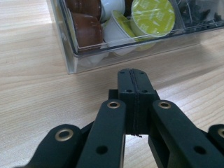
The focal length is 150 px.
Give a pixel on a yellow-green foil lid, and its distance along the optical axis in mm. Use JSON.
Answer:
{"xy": [153, 13], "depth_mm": 162}

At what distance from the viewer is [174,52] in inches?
10.57

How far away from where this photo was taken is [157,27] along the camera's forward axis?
0.531 ft

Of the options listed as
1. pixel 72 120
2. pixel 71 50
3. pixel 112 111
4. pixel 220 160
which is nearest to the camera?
pixel 220 160

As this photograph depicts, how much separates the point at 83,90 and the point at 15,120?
82 mm

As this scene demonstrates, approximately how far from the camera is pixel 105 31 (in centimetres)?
17.7

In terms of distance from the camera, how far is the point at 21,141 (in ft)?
0.533

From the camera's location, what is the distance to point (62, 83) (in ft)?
0.681

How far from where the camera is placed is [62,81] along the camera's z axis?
21.0cm

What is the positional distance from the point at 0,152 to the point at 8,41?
0.552 ft

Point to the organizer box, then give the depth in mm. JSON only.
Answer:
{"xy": [73, 53], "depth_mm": 135}

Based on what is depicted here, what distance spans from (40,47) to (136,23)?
0.161 meters

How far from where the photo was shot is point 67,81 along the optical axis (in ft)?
0.692

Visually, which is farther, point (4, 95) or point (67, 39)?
point (4, 95)

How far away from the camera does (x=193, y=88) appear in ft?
0.740

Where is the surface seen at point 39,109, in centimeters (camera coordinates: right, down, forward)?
(-8.7, 3.0, 18.4)

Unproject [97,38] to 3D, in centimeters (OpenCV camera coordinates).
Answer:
(-1.5, -4.6, 15.3)

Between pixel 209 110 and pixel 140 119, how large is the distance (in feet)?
0.561

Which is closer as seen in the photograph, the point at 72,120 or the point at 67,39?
the point at 67,39
